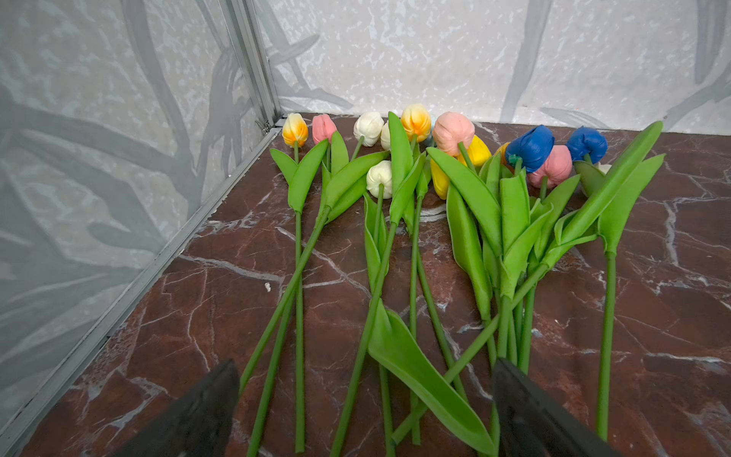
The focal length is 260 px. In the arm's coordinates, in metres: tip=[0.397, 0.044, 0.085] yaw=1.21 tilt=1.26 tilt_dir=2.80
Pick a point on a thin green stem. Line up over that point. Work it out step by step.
Thin green stem: pixel (605, 365)
Where the gripper would land: (368, 422)
Offset right in the picture ≈ 0.142 m
Offset up in the picture ≈ 0.020 m
Picture right, in the arm's axes = (cos(yaw), sin(yaw)) = (cos(1.21), sin(1.21)) = (0.353, 0.936)
Picture up, in the arm's axes = (-sin(yaw), cos(yaw)) = (-0.936, 0.353)
Move = offset right * picture right + offset up * picture up = 0.142 * (0.353, 0.936) + 0.020 * (-0.936, 0.353) = (0.031, 0.140) m
Target = tip + move = (0.397, 0.044) + (0.031, 0.140) = (0.428, 0.184) m
Distance to move = sqrt(0.031^2 + 0.140^2) = 0.143 m
Lined up to begin with (within 0.02 m)? 0.143 >= 0.02, so no
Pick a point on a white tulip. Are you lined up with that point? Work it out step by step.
White tulip: pixel (369, 124)
Where the gripper would land: (368, 422)
Offset right in the picture ≈ 0.010 m
Offset up in the picture ≈ 0.275 m
Picture right, in the arm's axes = (cos(yaw), sin(yaw)) = (cos(1.21), sin(1.21)) = (0.353, 0.936)
Picture up, in the arm's axes = (-sin(yaw), cos(yaw)) = (-0.936, 0.353)
Move = offset right * picture right + offset up * picture up = 0.010 * (0.353, 0.936) + 0.275 * (-0.936, 0.353) = (-0.254, 0.106) m
Target = tip + move = (0.397, 0.044) + (-0.254, 0.106) = (0.143, 0.150) m
Distance to move = sqrt((-0.254)^2 + 0.106^2) = 0.275 m
Lined up (within 0.02 m)? 0.275 >= 0.02, so no
